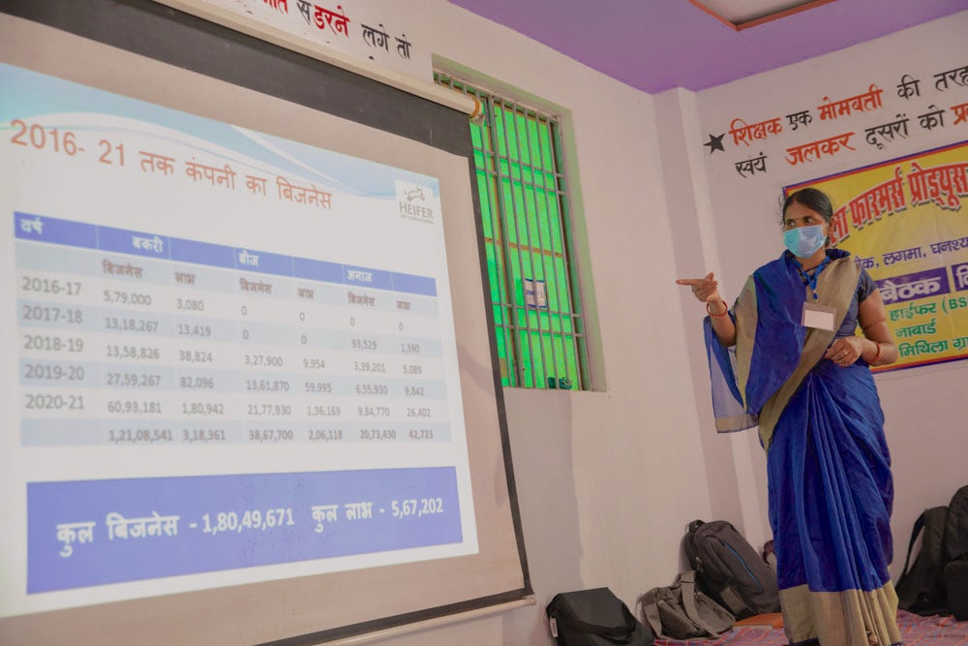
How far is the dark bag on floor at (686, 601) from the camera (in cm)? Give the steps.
Opposite edges: (640, 617), (734, 617)
True span ≈ 36.1 cm
Span in pixels = 734 - 640 = 94 px
Focal length ≈ 950 px
Distance from the camera = focal length * true span / span in pixels = 950 * 36.1 / 94 = 364.8 cm
